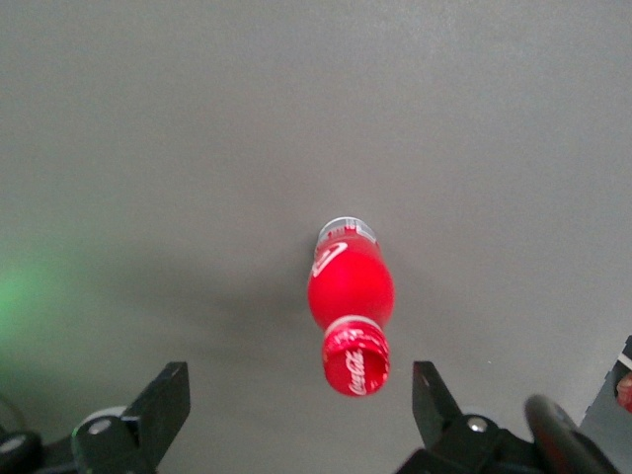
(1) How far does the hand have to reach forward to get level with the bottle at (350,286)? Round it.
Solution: About 4 cm.
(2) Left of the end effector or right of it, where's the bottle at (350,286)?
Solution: Should be right.
